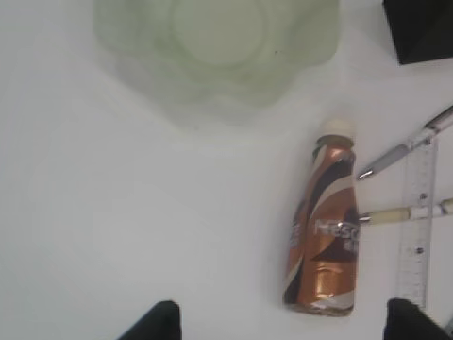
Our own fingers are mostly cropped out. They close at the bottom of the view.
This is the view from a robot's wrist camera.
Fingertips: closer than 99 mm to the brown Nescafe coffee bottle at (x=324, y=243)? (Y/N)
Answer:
N.
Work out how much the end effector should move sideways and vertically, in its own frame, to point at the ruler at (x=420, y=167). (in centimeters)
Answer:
13.2 cm right, 4.6 cm down.
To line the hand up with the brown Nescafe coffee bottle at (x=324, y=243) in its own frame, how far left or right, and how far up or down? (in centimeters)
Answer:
3.3 cm right, 7.7 cm down.
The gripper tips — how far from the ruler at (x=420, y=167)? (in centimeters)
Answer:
35.4 cm.
